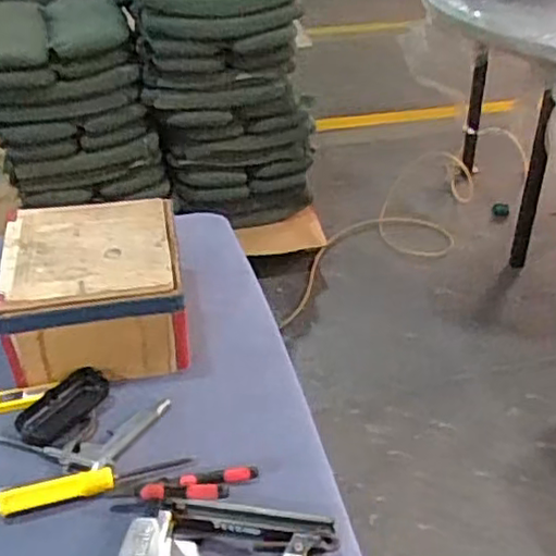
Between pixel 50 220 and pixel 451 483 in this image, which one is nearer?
pixel 50 220

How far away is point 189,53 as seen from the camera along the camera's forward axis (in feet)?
6.54

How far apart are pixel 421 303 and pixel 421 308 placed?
0.02 m

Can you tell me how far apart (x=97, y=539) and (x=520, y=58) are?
61.10 inches

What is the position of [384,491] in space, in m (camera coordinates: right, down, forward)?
(0.246, 0.491, 1.647)

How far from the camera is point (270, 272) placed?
87.82 inches

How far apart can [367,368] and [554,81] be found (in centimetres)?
89.6

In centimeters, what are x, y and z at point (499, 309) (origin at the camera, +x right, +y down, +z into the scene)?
(64.3, 9.1, 207.6)

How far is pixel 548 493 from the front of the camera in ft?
5.37

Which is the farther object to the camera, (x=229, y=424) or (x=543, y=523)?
(x=543, y=523)

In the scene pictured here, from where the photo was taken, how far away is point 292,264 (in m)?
2.28

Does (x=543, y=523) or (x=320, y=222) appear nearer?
(x=543, y=523)

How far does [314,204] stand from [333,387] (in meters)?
0.79

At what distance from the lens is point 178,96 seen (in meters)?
2.08

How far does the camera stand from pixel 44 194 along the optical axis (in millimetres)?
2135

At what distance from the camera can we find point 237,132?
7.102 feet

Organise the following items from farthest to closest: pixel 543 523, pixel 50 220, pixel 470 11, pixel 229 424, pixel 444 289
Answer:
pixel 444 289
pixel 470 11
pixel 543 523
pixel 50 220
pixel 229 424

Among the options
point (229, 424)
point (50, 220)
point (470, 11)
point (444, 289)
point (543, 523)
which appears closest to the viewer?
point (229, 424)

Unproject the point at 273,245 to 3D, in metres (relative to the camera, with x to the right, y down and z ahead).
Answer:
(-0.014, -0.104, 2.272)

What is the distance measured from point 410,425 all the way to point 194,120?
1.08 m

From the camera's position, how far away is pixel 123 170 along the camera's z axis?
83.77 inches

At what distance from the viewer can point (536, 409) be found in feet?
6.00

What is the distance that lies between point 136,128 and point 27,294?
53.86 inches
